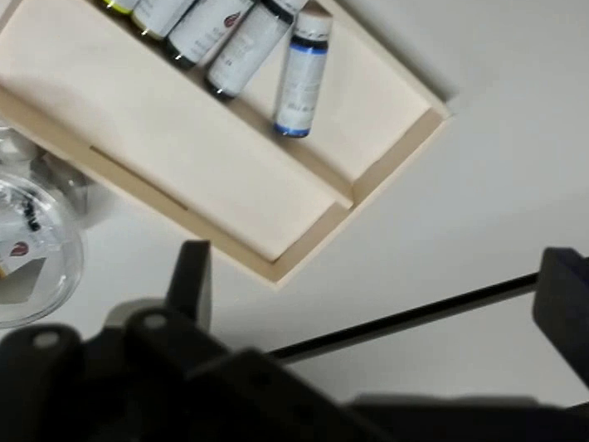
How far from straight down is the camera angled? ~33 deg
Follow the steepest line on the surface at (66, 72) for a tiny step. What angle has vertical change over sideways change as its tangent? ~0 deg
